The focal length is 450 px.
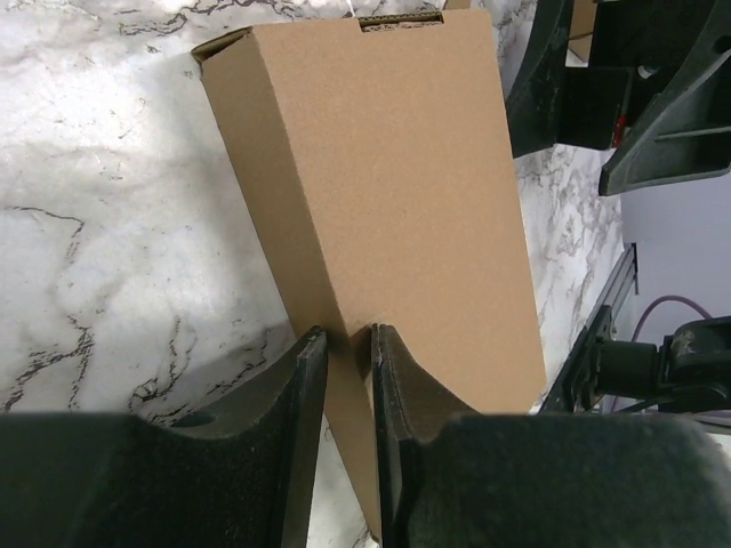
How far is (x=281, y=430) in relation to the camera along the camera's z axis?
2.99 inches

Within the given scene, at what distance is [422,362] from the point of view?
17.0 cm

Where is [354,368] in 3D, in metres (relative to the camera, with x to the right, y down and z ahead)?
(-0.005, 0.029, 0.145)

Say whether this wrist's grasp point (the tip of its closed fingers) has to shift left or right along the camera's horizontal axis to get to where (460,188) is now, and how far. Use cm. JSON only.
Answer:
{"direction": "right", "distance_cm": 4.4}

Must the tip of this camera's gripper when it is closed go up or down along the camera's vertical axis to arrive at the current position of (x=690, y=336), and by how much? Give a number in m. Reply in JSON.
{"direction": "down", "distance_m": 0.038}

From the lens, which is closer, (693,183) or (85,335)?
(85,335)

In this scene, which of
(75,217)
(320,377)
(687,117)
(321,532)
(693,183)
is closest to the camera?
(75,217)

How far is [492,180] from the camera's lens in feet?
0.657

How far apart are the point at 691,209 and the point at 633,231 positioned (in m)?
0.082

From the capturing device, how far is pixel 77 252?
0.108 m

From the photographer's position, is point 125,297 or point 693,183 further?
point 693,183

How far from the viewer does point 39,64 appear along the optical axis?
101 millimetres

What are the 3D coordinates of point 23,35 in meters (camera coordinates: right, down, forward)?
(-0.077, -0.054, 0.099)

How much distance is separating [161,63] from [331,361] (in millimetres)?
103

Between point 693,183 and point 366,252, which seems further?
point 693,183

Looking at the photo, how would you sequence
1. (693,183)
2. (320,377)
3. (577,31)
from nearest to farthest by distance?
(320,377), (577,31), (693,183)

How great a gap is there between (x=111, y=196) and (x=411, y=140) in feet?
0.313

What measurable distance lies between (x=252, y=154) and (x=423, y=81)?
6.9 centimetres

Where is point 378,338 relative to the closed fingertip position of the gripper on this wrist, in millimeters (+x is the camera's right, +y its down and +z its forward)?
(10, -2, -21)

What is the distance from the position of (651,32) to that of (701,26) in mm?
26

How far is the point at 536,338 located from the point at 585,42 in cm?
33.0

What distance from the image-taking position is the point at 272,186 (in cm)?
13.2

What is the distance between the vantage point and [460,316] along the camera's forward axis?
18.7 cm

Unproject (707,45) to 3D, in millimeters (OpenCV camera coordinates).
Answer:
(157, -109, 206)

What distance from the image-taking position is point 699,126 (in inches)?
8.81

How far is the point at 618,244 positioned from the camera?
2.141ft

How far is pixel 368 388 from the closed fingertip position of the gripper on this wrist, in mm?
19
